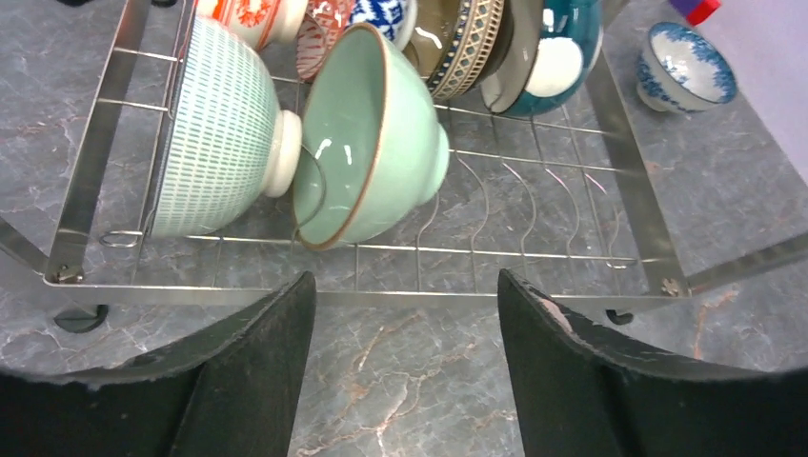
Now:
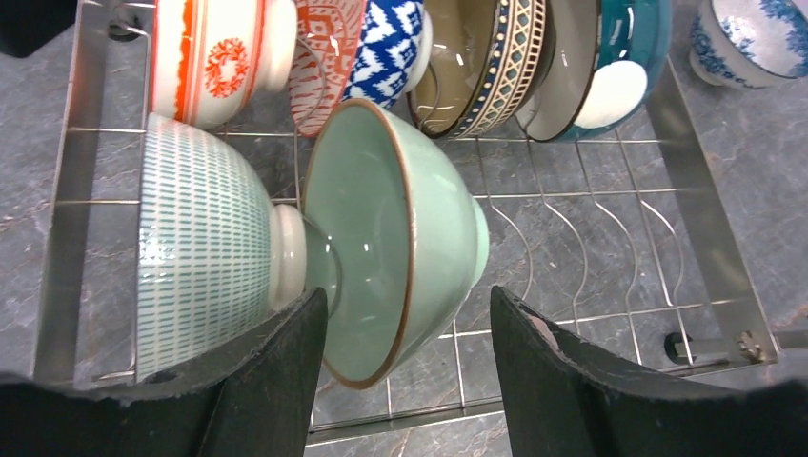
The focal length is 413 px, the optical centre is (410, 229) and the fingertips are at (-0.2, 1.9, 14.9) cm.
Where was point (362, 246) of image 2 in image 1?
[346, 159]
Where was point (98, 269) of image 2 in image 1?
[112, 174]
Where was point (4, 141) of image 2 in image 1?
[47, 65]
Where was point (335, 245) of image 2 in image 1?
[321, 161]
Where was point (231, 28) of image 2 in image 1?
out of view
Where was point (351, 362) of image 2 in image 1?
[316, 232]
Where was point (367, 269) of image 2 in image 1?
[347, 178]
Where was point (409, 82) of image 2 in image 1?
[396, 40]
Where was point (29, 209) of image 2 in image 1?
[60, 120]
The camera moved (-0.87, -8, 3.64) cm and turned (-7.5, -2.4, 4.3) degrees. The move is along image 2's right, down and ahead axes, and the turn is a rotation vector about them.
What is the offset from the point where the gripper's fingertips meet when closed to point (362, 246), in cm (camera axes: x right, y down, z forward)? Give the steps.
Same point in image 1: (346, 159)
Lens distortion: small
With the camera's turn undone = (346, 159) rotated by (7.5, 2.4, -4.3) degrees = (355, 107)
Shift in y = 107 - 246 = -139 px
Pixels from centre = 107 - 229 = -122 px
Depth = (focal length · move down - pixels from centre · move ahead) / shift = (413 · (-8) - (-122) · 3.64) / (-139) = (-3304 - (-444.08)) / (-139) = -2859.92 / (-139) = 20.6 cm
Right of the camera = (x - centre x) · depth / focal length = (362 - 410) · 20.6 / 413 = -2.4 cm
Down from the camera = (y - centre y) · depth / focal length = (246 - 229) · 20.6 / 413 = 0.8 cm
From the fingertips = (right, down, depth) - fingertips = (-2.4, 0.8, 20.6) - (-0.2, 1.9, 14.9) = (-2.2, -1.1, 5.7) cm
Between the fingers? no
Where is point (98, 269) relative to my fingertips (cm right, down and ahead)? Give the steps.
Same point in image 1: (112, 174)
Lens distortion: small
With the camera's turn undone = (112, 174) rotated by (7.5, 2.4, -4.3) degrees = (126, 142)
Shift in y = 142 - 269 = -127 px
Pixels from centre = 142 - 229 = -87 px
Depth = (focal length · move down - pixels from centre · move ahead) / shift = (413 · (-8) - (-87) · 3.64) / (-127) = (-3304 - (-316.68)) / (-127) = -2987.32 / (-127) = 23.5 cm
Right of the camera ≈ -18.0 cm
Down from the camera ≈ 2.3 cm
From the fingertips = (right, down, depth) - fingertips = (-18.0, 2.3, 23.5) - (-0.2, 1.9, 14.9) = (-17.8, 0.4, 8.6) cm
Between the fingers? no
